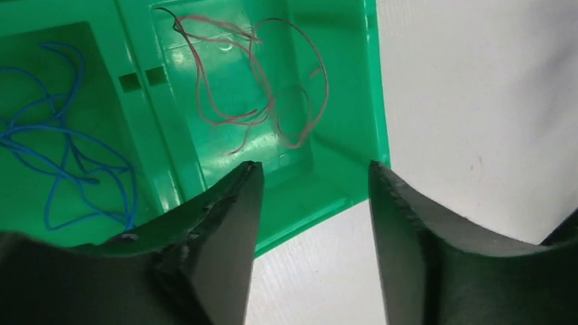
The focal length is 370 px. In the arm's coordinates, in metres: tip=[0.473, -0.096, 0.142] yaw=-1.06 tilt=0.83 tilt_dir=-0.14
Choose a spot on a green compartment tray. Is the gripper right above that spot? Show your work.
Green compartment tray: at (317, 171)
Where the gripper would land: (217, 113)
Gap right in the picture ≈ 0.075 m
Gap up in the picture ≈ -0.055 m
Picture right, in the arm's axes = (cos(yaw), sin(yaw)) = (cos(-1.06), sin(-1.06)) = (0.489, -0.872)
Picture up, in the arm's axes = (-sin(yaw), cos(yaw)) = (0.872, 0.489)
Move = gap right * picture right + gap up * picture up = 0.075 * (0.489, -0.872) + (-0.055) * (0.872, 0.489) = (-0.011, -0.092) m
Target = tip + move = (0.473, -0.096) + (-0.011, -0.092) = (0.462, -0.188) m
Length of the move = sqrt((-0.011)^2 + (-0.092)^2) = 0.093 m
Lined up (within 0.02 m)? 0.093 >= 0.02, so no
